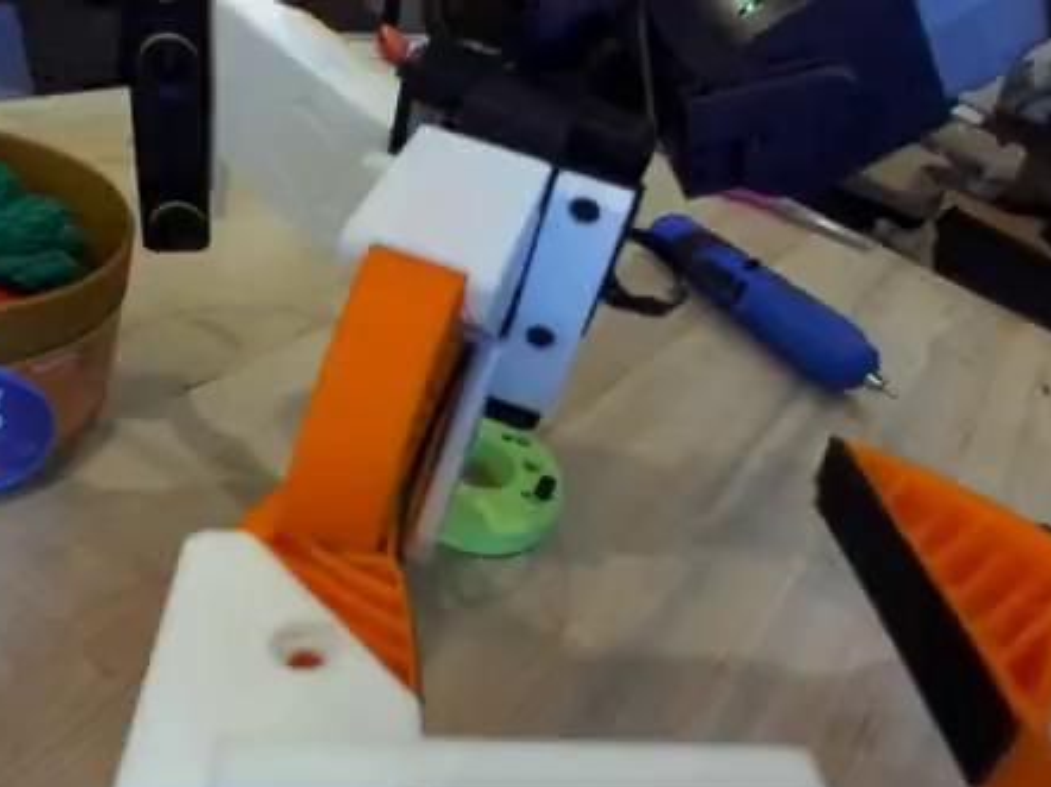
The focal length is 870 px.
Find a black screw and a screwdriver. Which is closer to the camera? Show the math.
Black screw: pixel (586, 210), depth: about 19.7 cm
Screwdriver: pixel (788, 319), depth: about 61.0 cm
Compare the depths: 19.7 < 61.0
Closer to the camera: black screw
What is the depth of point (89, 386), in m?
0.340
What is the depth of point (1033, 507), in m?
0.565
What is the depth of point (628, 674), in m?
0.365
